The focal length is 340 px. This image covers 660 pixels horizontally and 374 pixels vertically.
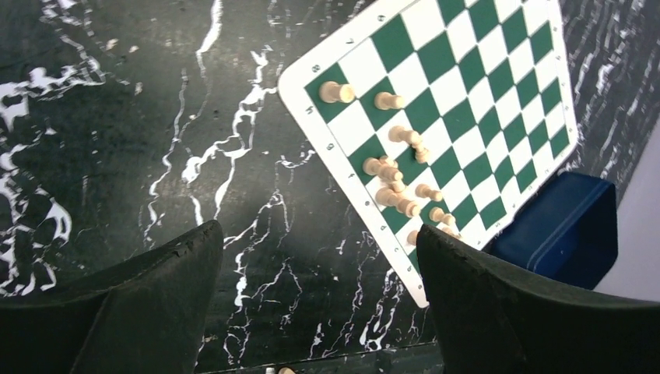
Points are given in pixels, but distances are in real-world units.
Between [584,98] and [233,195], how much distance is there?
1.619 ft

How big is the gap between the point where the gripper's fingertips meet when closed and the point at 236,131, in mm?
137

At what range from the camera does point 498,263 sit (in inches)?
3.84

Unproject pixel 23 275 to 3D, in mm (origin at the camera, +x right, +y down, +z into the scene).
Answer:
(-195, 55, 216)

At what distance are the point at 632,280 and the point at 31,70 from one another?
88.4cm

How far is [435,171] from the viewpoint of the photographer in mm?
363

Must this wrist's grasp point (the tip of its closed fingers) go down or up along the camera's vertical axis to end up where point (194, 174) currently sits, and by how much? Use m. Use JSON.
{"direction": "up", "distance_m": 0.030}

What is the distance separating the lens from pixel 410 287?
0.40 m

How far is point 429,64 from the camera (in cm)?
31.8

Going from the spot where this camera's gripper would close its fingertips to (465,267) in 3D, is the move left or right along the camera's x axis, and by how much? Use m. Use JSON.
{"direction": "right", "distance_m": 0.044}

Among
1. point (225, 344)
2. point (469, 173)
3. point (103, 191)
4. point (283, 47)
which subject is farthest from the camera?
point (469, 173)

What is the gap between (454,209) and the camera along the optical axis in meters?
0.40

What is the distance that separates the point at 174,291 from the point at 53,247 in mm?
178

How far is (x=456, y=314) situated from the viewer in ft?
0.35

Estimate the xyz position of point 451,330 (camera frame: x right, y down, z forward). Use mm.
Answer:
(41, 45, 108)

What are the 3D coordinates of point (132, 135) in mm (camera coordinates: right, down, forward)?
(-127, -36, 223)

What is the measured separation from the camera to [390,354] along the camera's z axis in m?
0.42

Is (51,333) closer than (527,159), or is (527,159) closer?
(51,333)

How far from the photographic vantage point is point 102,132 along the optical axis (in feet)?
0.70

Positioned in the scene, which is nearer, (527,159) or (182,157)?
(182,157)

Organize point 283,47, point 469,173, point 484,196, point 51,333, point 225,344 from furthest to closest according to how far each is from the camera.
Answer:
point 484,196, point 469,173, point 225,344, point 283,47, point 51,333

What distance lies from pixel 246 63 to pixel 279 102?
37 millimetres

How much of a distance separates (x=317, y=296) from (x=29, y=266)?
229mm

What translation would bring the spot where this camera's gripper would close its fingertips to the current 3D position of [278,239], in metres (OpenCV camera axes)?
(-0.038, 0.026, 0.149)

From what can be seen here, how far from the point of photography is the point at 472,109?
36.1 centimetres

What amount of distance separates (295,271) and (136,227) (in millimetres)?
141
